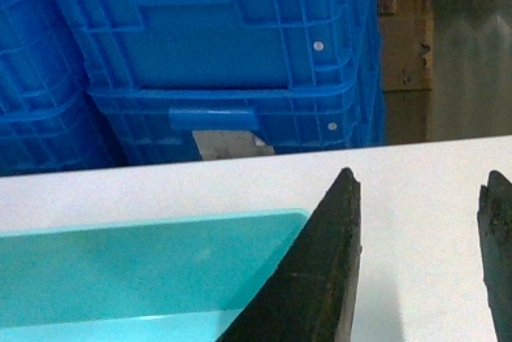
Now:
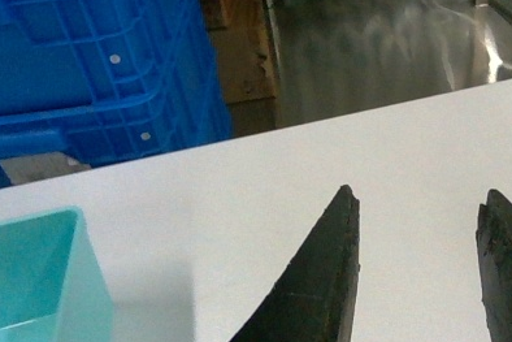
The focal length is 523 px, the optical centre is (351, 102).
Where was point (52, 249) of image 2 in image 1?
[276, 247]
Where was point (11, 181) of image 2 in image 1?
[200, 153]
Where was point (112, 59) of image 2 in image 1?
[316, 46]
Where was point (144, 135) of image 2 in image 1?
[331, 125]
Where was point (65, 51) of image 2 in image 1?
[273, 33]
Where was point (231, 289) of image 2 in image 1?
[440, 315]
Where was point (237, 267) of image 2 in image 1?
[443, 290]
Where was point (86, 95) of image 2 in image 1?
[284, 79]
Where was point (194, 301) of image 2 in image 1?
[400, 321]
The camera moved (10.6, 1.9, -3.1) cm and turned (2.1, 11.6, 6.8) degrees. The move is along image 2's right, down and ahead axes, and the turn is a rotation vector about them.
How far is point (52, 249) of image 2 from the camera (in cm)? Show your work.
Same point in image 1: (276, 247)
Lens distortion: small
Corrected for the turn = (276, 247) rotated by (-2.1, -11.6, -6.8) degrees = (182, 290)
Disparity in x = 182 - 52 = 130 px
Pixels from centre = 182 - 351 = -169 px
Depth = (focal length × move right - pixels from centre × move ahead) / disparity = (523 × 10.6 - (-169) × (-3.1)) / 130 = (5543.8 - 523.9) / 130 = 5019.9 / 130 = 38.6 cm
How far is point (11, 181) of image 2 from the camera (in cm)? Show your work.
Same point in image 1: (200, 153)
Lens distortion: small
Corrected for the turn = (200, 153) rotated by (-2.1, -11.6, -6.8) degrees = (85, 203)
Disparity in x = 85 - 11 = 74 px
Pixels from centre = 85 - 351 = -266 px
Depth = (focal length × move right - pixels from centre × move ahead) / disparity = (523 × 10.6 - (-266) × (-3.1)) / 74 = (5543.8 - 824.6) / 74 = 4719.2 / 74 = 63.8 cm
